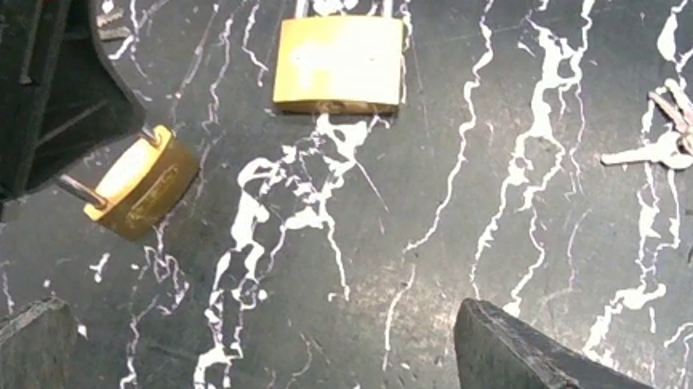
### A scan reads the image's pixels row by row starting from the top. Which does it reach first, the key located at [664, 152] or the brass padlock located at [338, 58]?
the brass padlock

### From the camera's view, would pushing the key located at [664, 152] on its left side make it slide toward the brass padlock?
no

### If this photo were rotated a quarter turn clockwise, would the brass padlock end up below or above the key located at [664, 152]?
above

